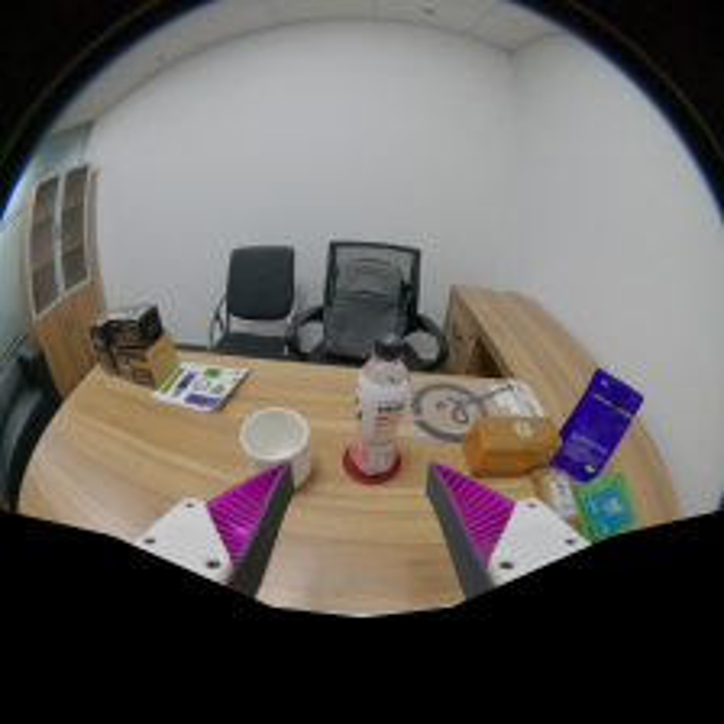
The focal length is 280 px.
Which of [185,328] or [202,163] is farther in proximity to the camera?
[185,328]

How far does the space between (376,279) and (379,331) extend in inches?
8.33

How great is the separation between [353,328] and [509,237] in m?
1.15

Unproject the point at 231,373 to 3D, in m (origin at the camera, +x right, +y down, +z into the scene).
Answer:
(-0.288, 0.027, 0.575)

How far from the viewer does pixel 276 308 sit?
4.578 ft

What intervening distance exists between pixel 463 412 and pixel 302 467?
33.6cm

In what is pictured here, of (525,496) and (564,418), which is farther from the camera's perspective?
(564,418)

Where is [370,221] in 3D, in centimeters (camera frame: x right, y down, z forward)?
(4.3, -78.2, 144.9)

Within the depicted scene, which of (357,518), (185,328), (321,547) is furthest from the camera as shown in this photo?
(185,328)

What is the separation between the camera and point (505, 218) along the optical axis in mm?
1373

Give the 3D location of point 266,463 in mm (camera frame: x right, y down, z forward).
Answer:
(-112, 120, 303)

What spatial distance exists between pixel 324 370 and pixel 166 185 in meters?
1.84

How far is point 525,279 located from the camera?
1.32 meters

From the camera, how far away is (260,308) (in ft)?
4.58

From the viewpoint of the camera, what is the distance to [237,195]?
4.427 feet

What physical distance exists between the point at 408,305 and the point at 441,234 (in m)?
0.59

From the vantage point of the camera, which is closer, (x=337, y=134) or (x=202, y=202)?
(x=337, y=134)

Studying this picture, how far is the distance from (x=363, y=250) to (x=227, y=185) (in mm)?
986

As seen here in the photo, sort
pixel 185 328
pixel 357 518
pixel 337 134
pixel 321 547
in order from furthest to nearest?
pixel 185 328, pixel 337 134, pixel 357 518, pixel 321 547

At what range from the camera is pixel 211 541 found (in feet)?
0.23

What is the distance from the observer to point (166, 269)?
5.167ft

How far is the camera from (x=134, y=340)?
1.420ft

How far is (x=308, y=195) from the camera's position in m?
1.37
